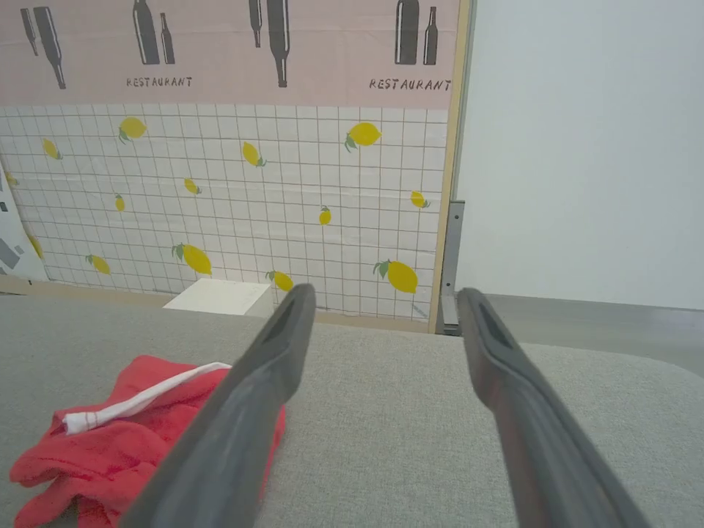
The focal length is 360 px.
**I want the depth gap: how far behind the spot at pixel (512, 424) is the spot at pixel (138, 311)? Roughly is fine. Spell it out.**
Four hundred fifty-six millimetres

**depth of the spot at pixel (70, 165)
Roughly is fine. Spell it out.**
One thousand thirty-two millimetres

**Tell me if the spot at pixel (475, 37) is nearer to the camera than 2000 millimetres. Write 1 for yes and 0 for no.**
1

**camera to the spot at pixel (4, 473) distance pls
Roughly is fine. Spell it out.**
Two hundred eighty-four millimetres

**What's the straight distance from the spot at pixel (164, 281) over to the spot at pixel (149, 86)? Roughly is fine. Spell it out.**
Five hundred forty-eight millimetres

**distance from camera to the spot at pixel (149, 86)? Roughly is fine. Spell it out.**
Eight hundred eighty-nine millimetres

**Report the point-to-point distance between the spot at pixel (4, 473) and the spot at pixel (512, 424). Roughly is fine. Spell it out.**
Three hundred ninety-six millimetres

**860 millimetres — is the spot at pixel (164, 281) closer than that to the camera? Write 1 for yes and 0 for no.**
0

